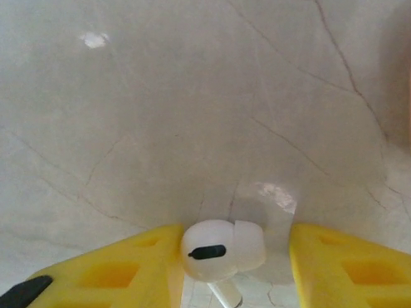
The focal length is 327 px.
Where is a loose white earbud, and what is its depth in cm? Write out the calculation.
Pixel: (222, 250)
Edge pixels: (183, 235), (247, 270)
Apparent span = sqrt((247 - 183)**2 + (270 - 235)**2) = 73 px
Real span ~ 1.9 cm
Depth = focal length * real span / apparent span = 327 * 1.9 / 73 = 8.5 cm
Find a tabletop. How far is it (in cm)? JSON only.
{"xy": [180, 83], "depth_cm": 7.5}
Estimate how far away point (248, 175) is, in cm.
8.4
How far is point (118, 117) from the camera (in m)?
0.081
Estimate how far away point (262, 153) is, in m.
0.080
